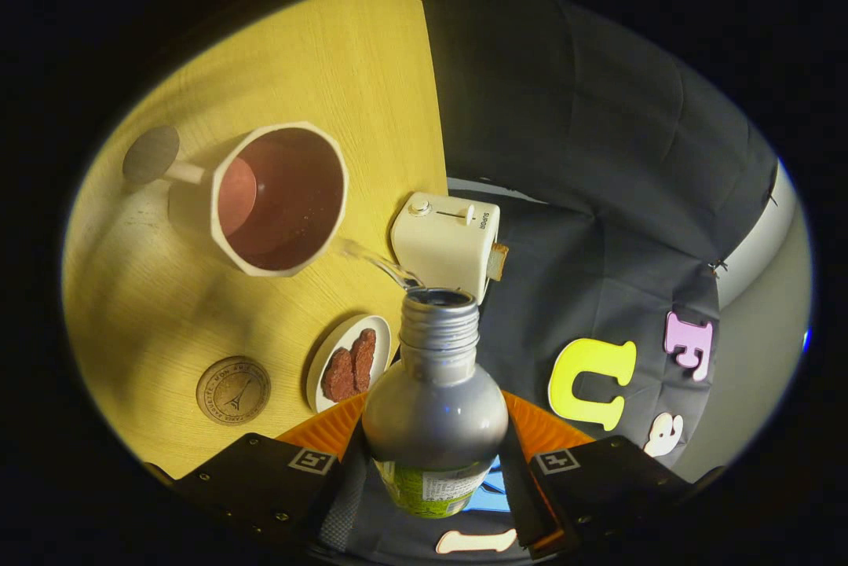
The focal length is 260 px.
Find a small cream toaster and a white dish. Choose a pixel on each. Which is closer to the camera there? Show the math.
Small cream toaster: at (445, 240), depth ≈ 37.4 cm
White dish: at (319, 373), depth ≈ 27.0 cm
Comparison: 27.0 < 37.4
Closer to the camera: white dish
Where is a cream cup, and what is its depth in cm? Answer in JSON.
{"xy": [276, 200], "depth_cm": 14.9}
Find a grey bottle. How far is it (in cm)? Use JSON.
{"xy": [435, 401], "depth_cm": 8.8}
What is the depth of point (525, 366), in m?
0.64
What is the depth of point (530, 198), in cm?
90.2
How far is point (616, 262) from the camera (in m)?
0.76
